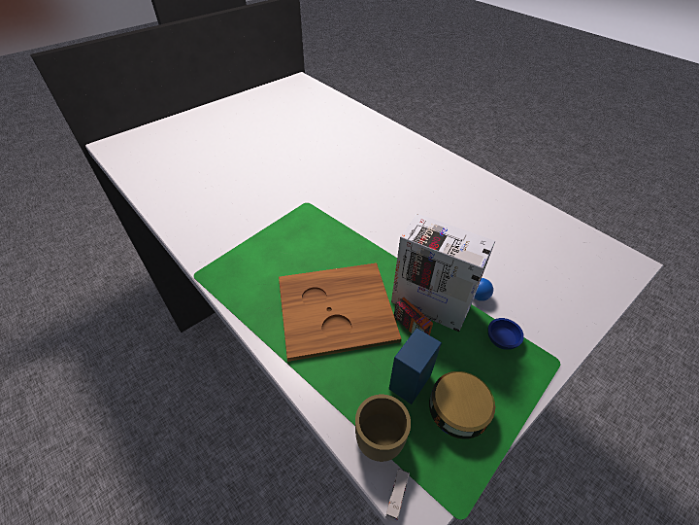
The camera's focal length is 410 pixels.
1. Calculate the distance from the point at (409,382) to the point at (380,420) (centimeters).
7.1
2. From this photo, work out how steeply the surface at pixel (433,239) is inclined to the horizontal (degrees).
0
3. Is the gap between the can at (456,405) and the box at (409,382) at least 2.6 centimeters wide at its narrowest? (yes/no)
no
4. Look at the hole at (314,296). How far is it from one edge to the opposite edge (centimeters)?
4.3
